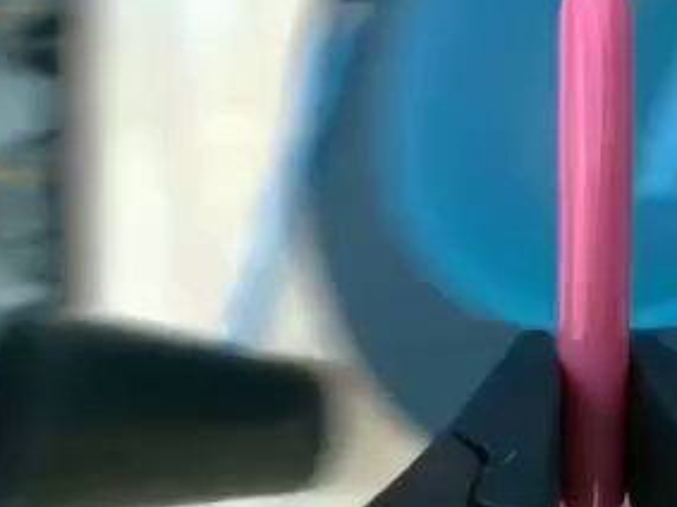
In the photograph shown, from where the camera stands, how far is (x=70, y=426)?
27.6cm

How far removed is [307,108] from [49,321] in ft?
0.58

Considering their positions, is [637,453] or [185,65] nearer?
[637,453]

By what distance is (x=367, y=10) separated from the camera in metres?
0.39

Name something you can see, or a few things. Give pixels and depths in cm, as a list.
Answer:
- pink-handled utensil [592, 264]: 8.7 cm

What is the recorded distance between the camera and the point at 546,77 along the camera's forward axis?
0.887ft

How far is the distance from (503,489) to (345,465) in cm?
28.3

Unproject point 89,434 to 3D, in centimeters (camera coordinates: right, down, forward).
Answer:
(-7.9, 5.9, 28.0)

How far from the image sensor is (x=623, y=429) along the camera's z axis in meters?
0.09

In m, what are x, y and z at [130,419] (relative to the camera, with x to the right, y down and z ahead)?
(-0.069, 0.057, 0.290)

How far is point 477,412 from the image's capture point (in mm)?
79

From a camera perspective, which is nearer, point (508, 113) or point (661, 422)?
point (661, 422)

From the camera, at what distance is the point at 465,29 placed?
10.57 inches

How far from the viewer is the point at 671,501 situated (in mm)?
78

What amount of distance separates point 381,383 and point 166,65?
34.1 centimetres

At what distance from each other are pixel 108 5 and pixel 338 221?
42.1cm

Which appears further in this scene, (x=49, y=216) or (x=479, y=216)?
(x=49, y=216)

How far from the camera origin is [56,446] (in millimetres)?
274
